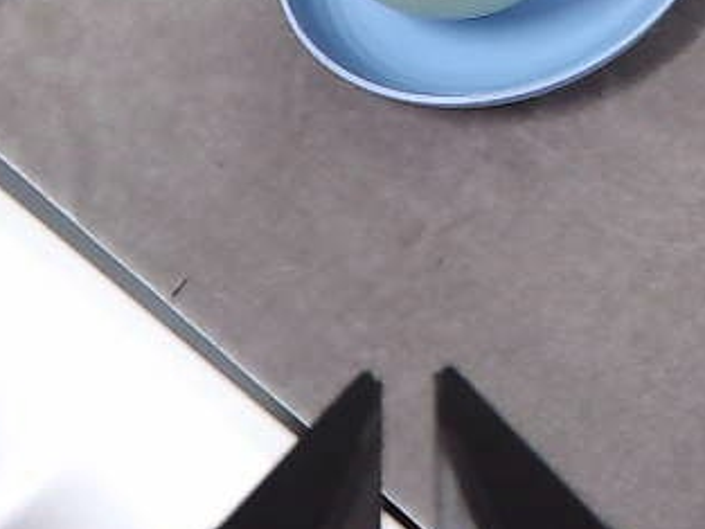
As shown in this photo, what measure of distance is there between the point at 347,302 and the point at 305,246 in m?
0.033

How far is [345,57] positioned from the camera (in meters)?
0.441

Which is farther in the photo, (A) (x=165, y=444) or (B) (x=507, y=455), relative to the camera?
(A) (x=165, y=444)

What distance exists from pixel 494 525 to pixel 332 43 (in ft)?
1.240

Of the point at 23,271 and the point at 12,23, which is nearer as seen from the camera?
the point at 23,271

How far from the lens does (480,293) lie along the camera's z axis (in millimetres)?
394

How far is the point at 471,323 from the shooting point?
0.391 meters

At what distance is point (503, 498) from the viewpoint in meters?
0.091

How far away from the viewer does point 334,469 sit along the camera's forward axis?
0.322 ft

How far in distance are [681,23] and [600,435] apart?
0.571ft

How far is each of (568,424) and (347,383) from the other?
0.086m

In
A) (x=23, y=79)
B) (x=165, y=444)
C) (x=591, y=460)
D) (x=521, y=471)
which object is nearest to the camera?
(x=521, y=471)

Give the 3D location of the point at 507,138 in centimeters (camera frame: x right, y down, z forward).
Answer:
(6.5, -5.2, 41.6)

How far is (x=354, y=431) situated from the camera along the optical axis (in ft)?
0.349

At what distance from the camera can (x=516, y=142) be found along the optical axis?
0.414 metres

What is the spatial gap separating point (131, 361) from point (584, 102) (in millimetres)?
217

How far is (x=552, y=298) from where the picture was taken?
384 mm

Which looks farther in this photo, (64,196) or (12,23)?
(12,23)

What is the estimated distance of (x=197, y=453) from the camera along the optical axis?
409 mm

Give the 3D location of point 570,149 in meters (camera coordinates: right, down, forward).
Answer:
(0.088, -0.046, 0.404)

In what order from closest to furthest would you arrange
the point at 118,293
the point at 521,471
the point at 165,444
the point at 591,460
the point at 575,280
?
the point at 521,471 → the point at 591,460 → the point at 575,280 → the point at 165,444 → the point at 118,293

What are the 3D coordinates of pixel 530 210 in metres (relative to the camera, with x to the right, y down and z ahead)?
(0.071, -0.021, 0.400)

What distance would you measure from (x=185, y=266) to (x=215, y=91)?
8.9 cm
